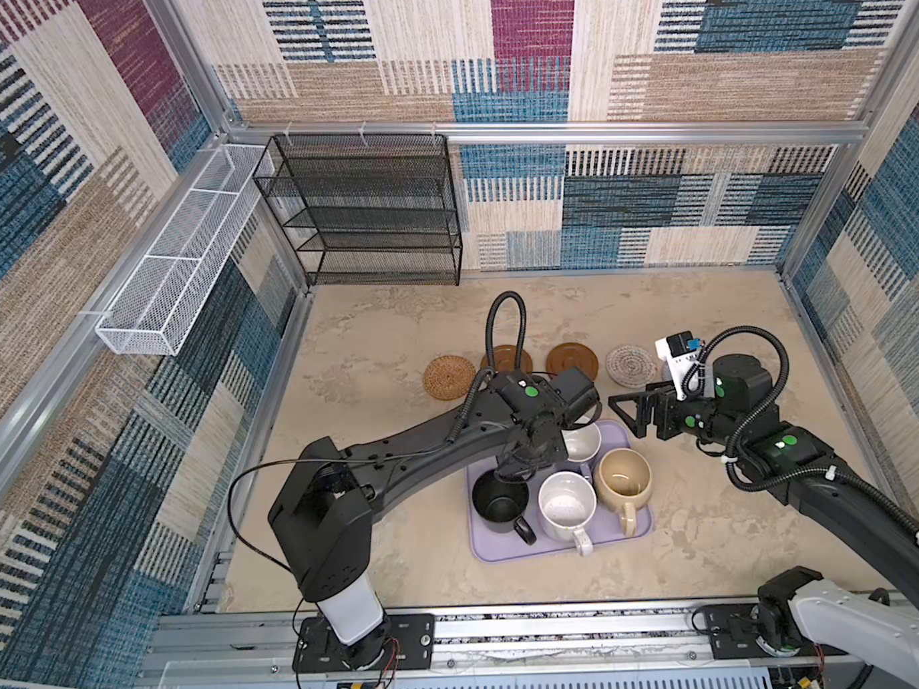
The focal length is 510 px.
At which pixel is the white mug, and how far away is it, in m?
(567, 501), 0.866 m
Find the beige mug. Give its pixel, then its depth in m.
(623, 476), 0.893 m
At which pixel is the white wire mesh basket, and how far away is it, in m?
(165, 290), 0.738 m
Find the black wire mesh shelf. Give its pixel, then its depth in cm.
(350, 205), 111.1 cm
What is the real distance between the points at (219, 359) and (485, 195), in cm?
61.2
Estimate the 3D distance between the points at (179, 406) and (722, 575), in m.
0.92
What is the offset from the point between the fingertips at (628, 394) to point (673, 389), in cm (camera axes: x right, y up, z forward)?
4.5, 2.0, -9.0
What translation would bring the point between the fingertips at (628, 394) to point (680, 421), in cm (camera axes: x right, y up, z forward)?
5.2, -2.3, -9.6
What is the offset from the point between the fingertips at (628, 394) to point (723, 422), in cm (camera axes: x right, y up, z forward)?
9.5, -1.5, -14.1
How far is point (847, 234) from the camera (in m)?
1.04
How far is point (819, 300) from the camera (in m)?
1.15
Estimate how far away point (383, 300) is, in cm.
118.6
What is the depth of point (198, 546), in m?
0.87
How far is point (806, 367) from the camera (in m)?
1.07
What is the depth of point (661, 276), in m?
1.23
